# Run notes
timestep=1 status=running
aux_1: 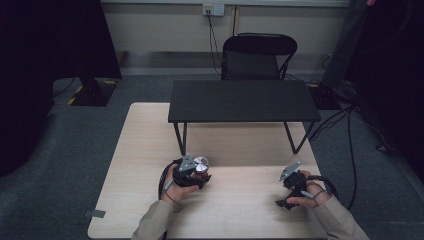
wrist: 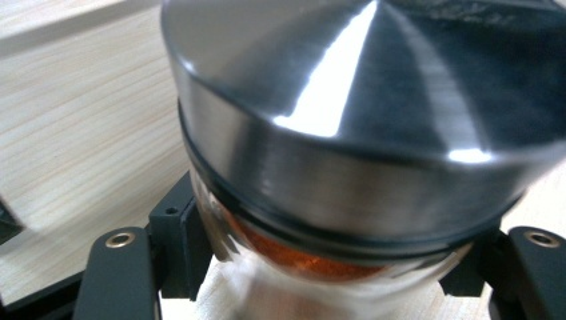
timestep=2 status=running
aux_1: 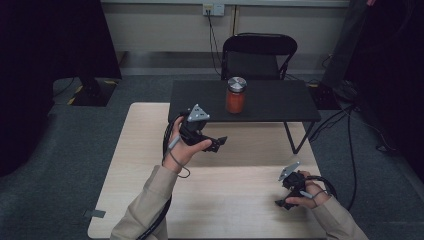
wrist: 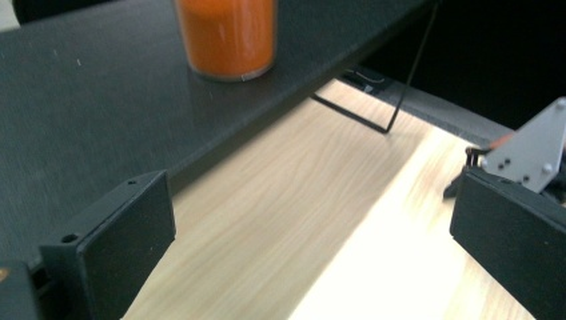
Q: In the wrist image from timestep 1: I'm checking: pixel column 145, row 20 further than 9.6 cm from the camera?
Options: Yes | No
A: Yes
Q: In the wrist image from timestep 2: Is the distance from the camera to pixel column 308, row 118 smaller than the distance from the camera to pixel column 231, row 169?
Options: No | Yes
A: No
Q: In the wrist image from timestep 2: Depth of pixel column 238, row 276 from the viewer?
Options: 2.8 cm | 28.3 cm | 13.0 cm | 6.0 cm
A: 28.3 cm
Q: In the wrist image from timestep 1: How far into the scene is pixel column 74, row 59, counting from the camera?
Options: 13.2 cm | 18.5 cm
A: 18.5 cm
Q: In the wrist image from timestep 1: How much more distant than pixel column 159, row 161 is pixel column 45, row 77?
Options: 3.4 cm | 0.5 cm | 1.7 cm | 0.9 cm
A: 3.4 cm
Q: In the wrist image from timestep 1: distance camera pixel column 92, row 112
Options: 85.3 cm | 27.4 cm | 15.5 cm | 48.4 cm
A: 15.5 cm
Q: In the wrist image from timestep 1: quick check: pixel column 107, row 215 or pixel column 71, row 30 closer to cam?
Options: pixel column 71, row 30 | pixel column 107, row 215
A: pixel column 107, row 215
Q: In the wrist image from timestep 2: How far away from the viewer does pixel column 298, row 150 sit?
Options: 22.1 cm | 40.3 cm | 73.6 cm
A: 40.3 cm
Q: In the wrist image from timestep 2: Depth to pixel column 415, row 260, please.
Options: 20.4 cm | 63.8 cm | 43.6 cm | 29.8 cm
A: 29.8 cm
